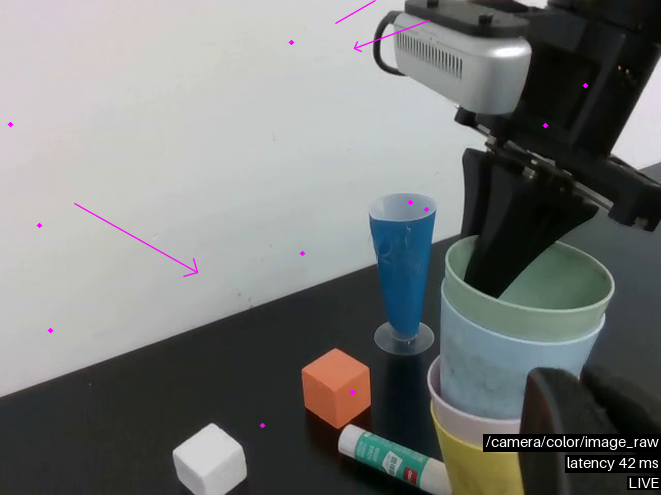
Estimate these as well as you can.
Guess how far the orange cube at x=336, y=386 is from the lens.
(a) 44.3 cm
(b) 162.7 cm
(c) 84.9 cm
(a) 44.3 cm
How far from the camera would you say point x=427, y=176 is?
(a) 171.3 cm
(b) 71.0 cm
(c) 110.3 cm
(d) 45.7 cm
(b) 71.0 cm
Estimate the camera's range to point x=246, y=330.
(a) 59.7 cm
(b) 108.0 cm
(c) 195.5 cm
(a) 59.7 cm
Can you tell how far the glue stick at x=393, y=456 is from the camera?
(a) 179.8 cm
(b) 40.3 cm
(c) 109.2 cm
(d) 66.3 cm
(b) 40.3 cm
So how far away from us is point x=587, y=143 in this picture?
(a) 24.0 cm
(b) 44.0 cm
(a) 24.0 cm
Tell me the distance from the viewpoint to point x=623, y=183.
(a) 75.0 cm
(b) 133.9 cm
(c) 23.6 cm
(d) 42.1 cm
(c) 23.6 cm
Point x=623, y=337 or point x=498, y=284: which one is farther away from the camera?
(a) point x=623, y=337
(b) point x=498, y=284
(a) point x=623, y=337
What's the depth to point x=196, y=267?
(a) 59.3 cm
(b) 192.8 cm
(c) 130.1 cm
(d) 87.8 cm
(a) 59.3 cm
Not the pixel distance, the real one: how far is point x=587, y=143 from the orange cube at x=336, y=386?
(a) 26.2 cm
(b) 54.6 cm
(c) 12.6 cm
(a) 26.2 cm
